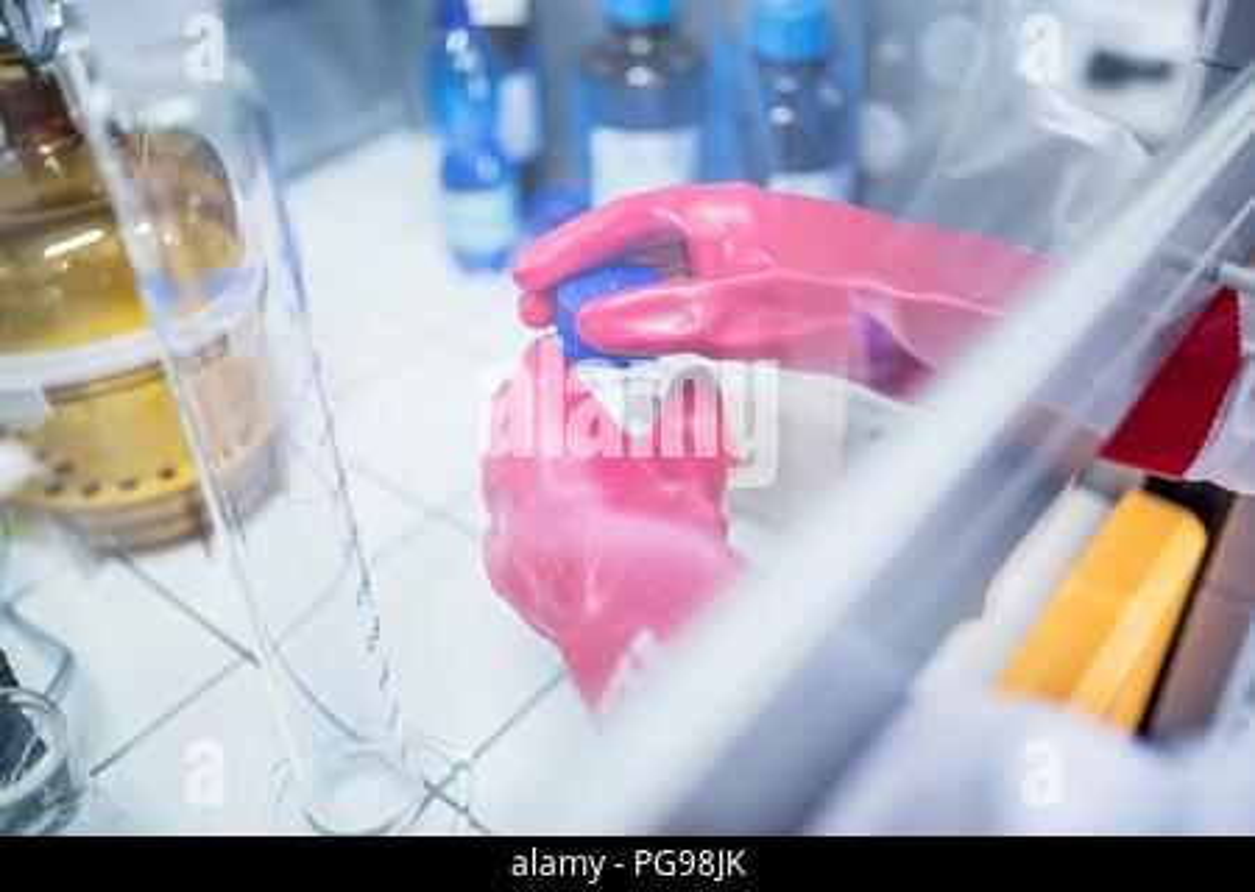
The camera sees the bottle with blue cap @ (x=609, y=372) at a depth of 854 mm.
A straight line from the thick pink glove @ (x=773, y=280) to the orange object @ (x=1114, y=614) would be 305 mm long.
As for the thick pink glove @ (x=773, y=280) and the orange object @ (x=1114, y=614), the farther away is the orange object.
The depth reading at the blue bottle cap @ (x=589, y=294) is 856 mm.
